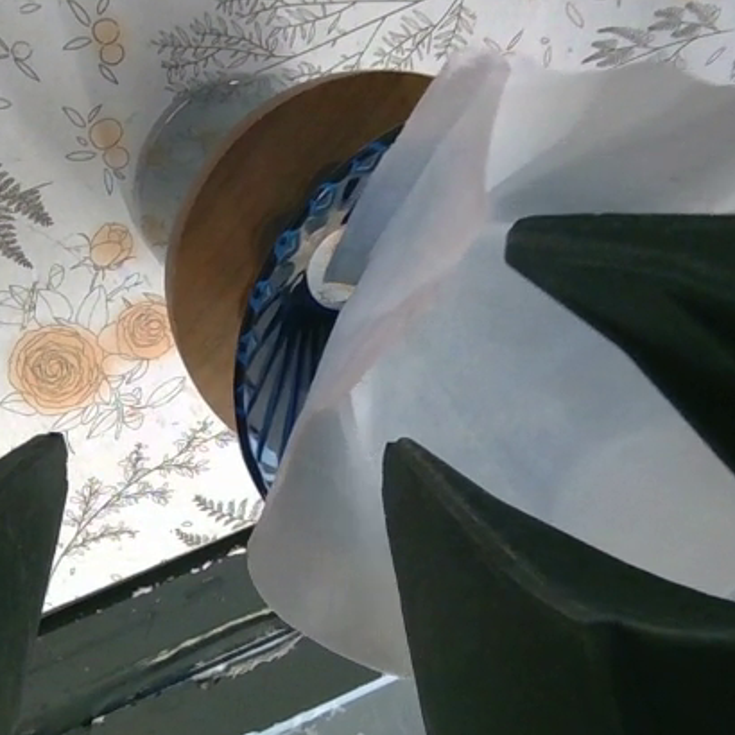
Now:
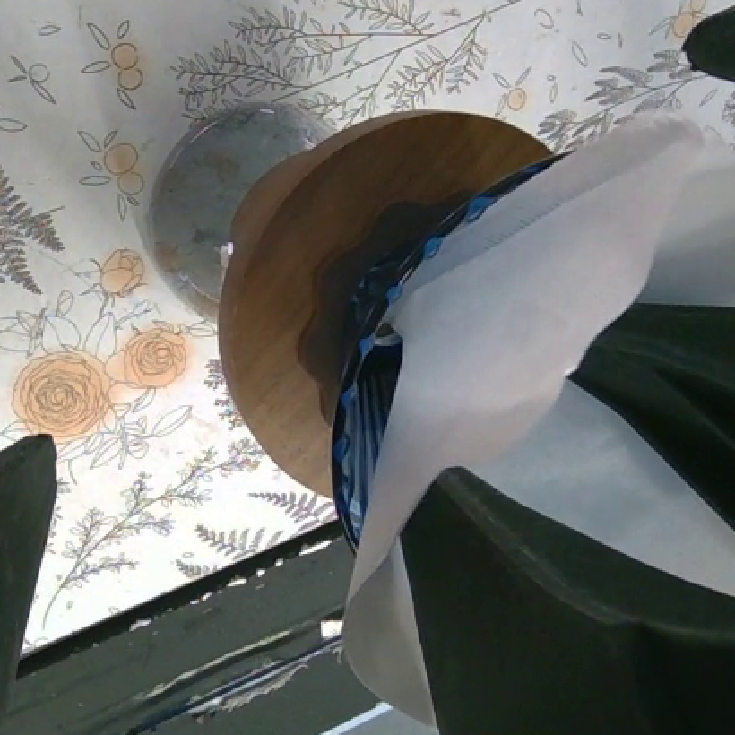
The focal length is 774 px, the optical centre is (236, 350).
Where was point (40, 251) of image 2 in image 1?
[30, 226]
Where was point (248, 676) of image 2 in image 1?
[251, 644]
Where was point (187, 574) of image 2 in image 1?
[187, 543]
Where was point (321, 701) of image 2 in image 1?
[326, 670]
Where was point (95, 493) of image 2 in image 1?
[93, 463]
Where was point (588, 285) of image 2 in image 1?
[449, 227]
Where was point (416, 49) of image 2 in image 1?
[402, 15]
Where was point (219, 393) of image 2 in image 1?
hidden
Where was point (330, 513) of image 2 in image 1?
hidden
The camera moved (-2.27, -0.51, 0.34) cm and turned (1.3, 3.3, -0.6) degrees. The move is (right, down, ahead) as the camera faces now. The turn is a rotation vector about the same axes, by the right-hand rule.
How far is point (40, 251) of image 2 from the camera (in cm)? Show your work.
Match in image 1: (30, 226)
Lens distortion: small
With the camera's turn undone = (30, 226) rotated by (-1.3, -3.3, 0.6) degrees = (-16, 240)
Shift in x = -16 - 40 = -56 px
Pixels from centre = -16 - 236 = -252 px
Depth = (focal length * move right - pixels from centre * move ahead) / shift = (774 * (-2.27) - (-252) * 0.34) / (-56) = (-1756.98 - (-85.68)) / (-56) = -1671.3 / (-56) = 29.8 cm
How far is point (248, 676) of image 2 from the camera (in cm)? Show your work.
Match in image 1: (251, 644)
Lens distortion: small
With the camera's turn undone = (251, 644) rotated by (-1.3, -3.3, 0.6) degrees = (203, 664)
Shift in x = 203 - 248 = -45 px
Pixels from centre = 203 - 236 = -33 px
Depth = (focal length * move right - pixels from centre * move ahead) / shift = (774 * (-2.27) - (-33) * 0.34) / (-45) = (-1756.98 - (-11.22)) / (-45) = -1745.76 / (-45) = 38.8 cm
